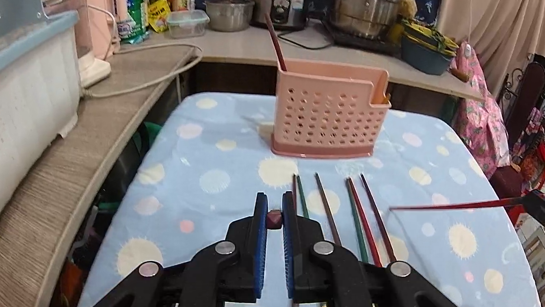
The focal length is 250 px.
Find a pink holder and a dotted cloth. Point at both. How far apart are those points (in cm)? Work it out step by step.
Pink holder: at (331, 109), depth: about 36.5 cm
Dotted cloth: at (201, 179), depth: about 35.6 cm
Gap in the image plane: about 21.9 cm
Depth gap = 36.5 - 35.6 = 0.9 cm
Distance = sqrt(gap in the image plane^2 + depth gap^2) = sqrt(21.9^2 + 0.9^2) = 21.9 cm
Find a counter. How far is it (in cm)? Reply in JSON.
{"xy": [71, 162], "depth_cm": 25.9}
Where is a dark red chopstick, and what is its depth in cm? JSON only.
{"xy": [274, 220], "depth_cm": 11.8}
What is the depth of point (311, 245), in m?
0.077
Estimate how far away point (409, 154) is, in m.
0.443
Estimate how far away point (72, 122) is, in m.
0.312
